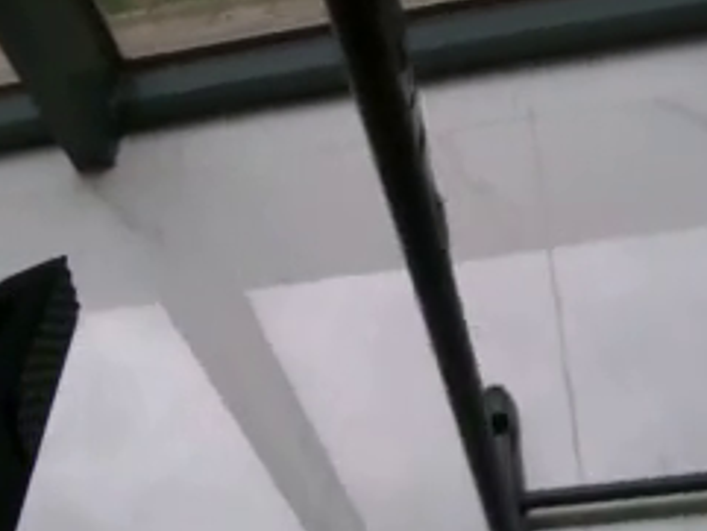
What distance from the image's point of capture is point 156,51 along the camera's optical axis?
1.447 metres

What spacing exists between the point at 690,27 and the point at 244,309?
713 mm

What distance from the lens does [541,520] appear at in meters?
0.944

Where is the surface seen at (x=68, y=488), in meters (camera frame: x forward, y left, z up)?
(1.085, 0.326, -0.257)

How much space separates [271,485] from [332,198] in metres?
0.416

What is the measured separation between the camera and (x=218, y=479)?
1.053 metres

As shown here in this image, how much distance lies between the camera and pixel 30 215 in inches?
54.32

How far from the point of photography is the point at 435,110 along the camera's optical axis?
1.315m

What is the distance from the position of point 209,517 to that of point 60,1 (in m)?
0.722

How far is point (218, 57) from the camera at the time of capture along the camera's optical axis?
56.04 inches

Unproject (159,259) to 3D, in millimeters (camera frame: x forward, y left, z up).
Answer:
(1277, 257, 5)

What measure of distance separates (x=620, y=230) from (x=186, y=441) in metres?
0.569

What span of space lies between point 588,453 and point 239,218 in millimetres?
568

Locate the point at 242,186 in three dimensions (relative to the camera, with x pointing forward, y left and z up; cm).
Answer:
(132.7, 15.3, 10.7)

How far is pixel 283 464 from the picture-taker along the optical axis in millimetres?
1046

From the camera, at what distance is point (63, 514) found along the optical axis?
1068 millimetres

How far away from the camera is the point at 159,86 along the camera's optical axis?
1413 mm

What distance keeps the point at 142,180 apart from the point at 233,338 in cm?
33.2
